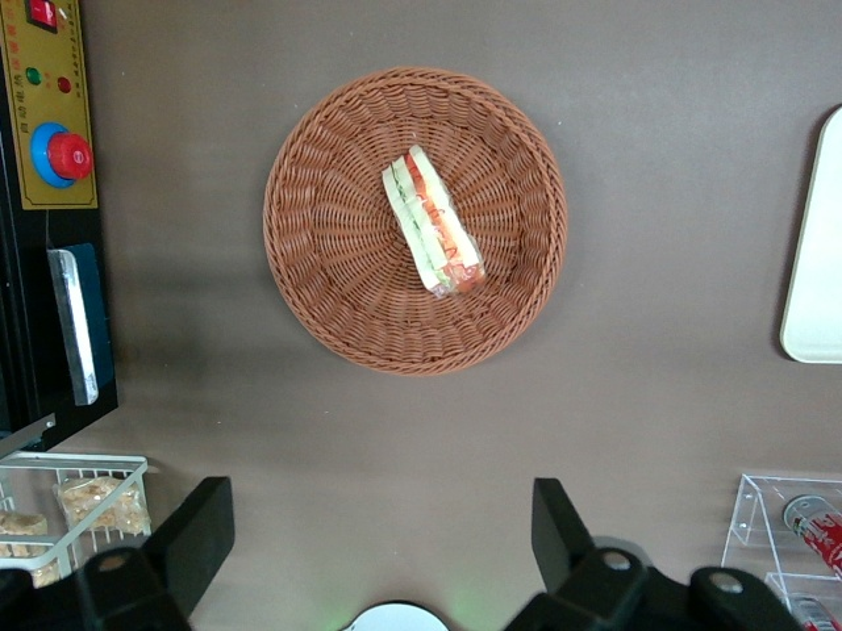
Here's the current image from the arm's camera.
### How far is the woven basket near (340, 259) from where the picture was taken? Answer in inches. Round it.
21 in

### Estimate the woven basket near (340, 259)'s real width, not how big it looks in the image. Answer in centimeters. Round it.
29 cm

